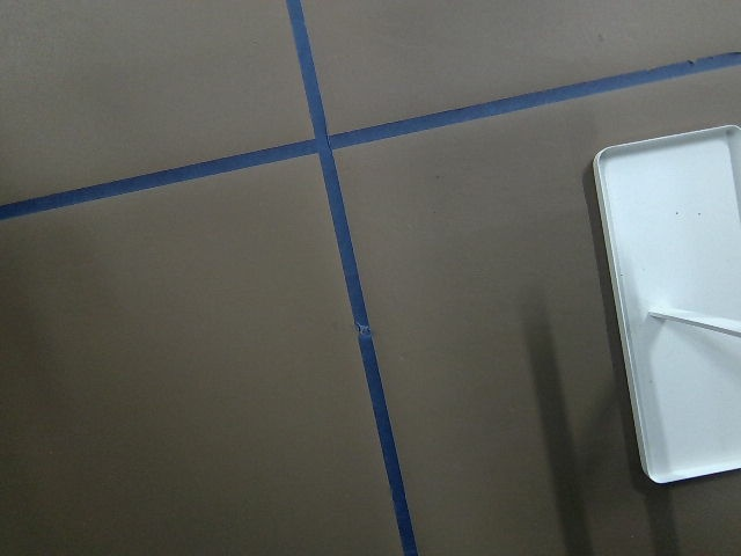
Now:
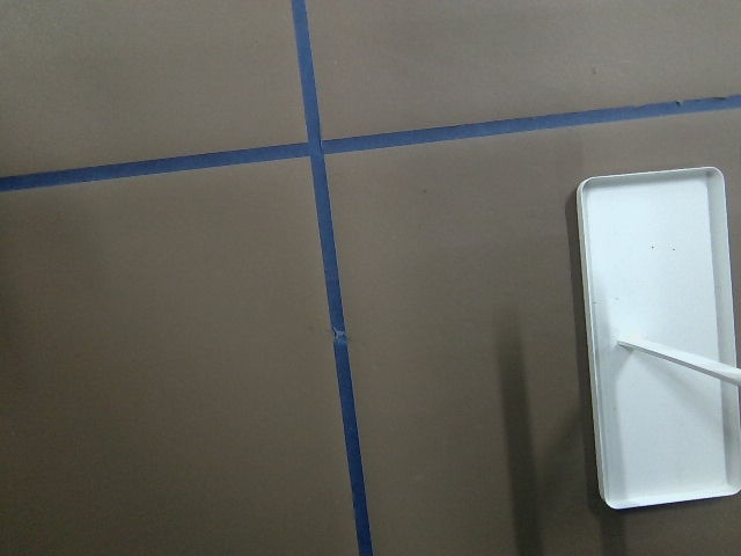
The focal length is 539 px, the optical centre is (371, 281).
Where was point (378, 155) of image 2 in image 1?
[386, 145]
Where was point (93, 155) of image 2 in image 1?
[103, 172]
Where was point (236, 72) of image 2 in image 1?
[237, 75]
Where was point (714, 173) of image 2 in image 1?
[735, 131]
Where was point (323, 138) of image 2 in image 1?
[330, 133]
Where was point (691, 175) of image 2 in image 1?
[711, 135]
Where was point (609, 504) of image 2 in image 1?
[653, 479]
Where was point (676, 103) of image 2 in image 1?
[689, 63]
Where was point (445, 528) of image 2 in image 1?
[487, 516]
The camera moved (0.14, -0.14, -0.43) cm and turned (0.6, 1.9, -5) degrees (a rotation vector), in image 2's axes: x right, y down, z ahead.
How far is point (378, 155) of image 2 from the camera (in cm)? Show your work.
Match in image 1: (386, 145)
Lens distortion: small
Without the rotation = (386, 145) rotated by (-0.6, -1.9, 5) degrees = (380, 152)
Parallax in y = 152 − 155 = -3 px, too small to triangulate
Depth by eye ≈ 38.6 cm
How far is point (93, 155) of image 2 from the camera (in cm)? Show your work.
Match in image 1: (103, 172)
Lens distortion: small
Without the rotation = (103, 172) rotated by (-0.6, -1.9, 5) degrees = (92, 152)
Parallax in y = 152 − 155 = -3 px, too small to triangulate
Depth by eye ≈ 37.8 cm
